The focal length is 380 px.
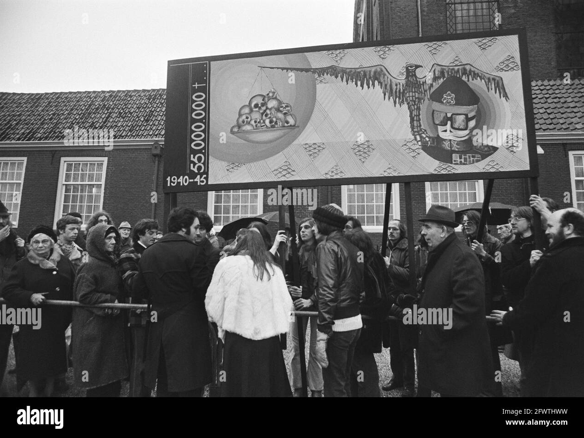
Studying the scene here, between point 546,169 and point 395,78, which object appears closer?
point 395,78

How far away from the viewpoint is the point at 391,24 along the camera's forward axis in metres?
16.2

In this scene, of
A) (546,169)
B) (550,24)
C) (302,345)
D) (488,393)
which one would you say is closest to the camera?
(488,393)

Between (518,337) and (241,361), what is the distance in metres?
2.90

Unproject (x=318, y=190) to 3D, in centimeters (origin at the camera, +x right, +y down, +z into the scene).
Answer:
(97, -103, 1391)

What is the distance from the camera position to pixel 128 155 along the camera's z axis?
15.1 m

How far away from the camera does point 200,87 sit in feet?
15.8

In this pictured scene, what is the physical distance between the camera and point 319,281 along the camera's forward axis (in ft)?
12.2

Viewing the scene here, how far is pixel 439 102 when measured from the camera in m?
4.43

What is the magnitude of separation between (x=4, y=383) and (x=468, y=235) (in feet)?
21.1

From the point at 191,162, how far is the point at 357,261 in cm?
235

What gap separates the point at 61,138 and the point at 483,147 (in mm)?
16183

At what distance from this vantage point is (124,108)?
16.1 metres

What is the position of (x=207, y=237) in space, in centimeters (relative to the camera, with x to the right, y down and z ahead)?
(-125, 27, 567)

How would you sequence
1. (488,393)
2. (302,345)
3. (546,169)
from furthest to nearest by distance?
(546,169) → (302,345) → (488,393)

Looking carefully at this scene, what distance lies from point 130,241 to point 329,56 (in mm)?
3928

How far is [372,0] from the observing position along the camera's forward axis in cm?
1947

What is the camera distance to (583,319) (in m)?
3.17

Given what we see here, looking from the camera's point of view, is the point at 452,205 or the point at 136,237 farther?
the point at 452,205

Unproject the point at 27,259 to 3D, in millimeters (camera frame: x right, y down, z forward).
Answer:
(-2962, 457, 4295)

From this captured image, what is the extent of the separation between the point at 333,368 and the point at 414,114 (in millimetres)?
2944

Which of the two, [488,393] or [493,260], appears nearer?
[488,393]

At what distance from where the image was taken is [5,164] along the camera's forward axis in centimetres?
1595
